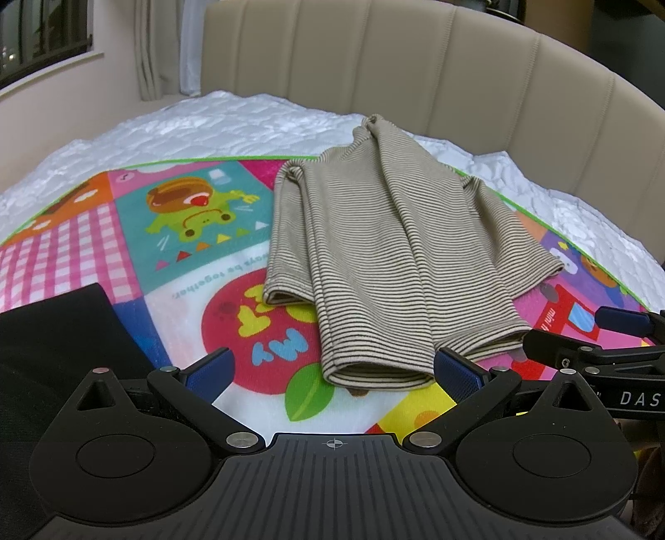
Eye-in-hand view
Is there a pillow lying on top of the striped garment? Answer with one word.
No
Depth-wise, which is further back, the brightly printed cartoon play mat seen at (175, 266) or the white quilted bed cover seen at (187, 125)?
The more distant is the white quilted bed cover.
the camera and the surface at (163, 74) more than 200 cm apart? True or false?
false
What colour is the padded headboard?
The headboard is beige.
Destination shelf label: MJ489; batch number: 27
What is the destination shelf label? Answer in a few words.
MJ489
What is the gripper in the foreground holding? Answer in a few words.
Nothing, it is empty.
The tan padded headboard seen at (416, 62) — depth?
53.0 cm from the camera.
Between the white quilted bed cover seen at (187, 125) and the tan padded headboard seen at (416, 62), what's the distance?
Just about 49.9 cm.
